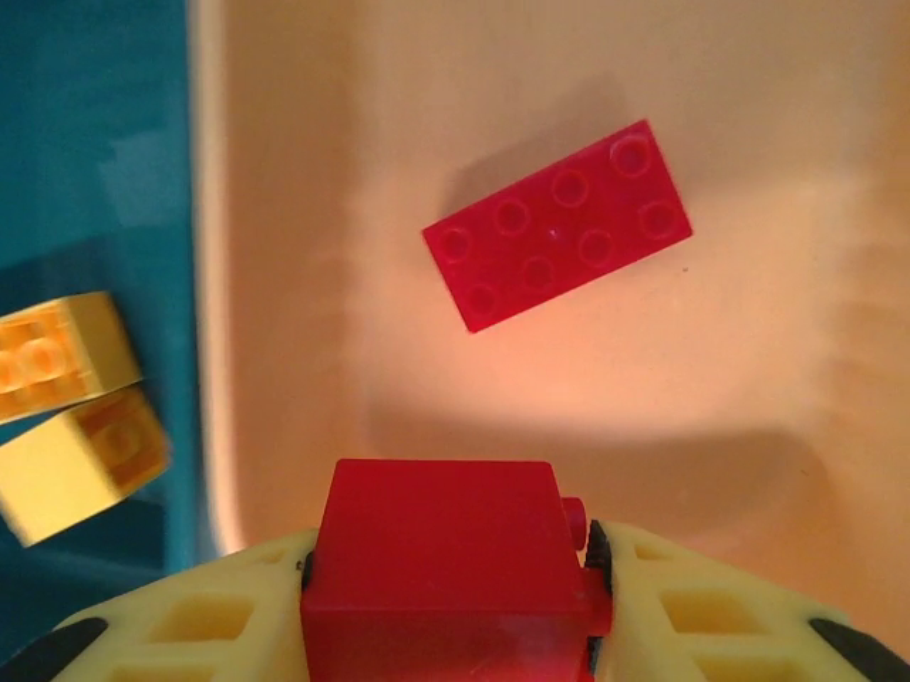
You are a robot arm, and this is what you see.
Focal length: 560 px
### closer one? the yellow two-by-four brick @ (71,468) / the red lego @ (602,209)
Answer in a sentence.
The red lego is closer to the camera.

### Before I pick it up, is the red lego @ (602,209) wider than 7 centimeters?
no

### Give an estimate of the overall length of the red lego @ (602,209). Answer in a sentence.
My estimate is 6.2 centimeters.

